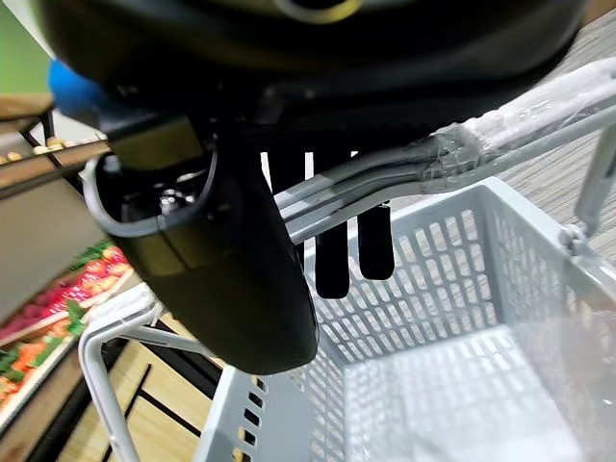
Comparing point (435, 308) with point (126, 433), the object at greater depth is point (435, 308).
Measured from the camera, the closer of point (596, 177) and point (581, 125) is point (581, 125).
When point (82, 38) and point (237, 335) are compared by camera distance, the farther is point (237, 335).
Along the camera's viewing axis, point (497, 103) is 6.1 cm out.
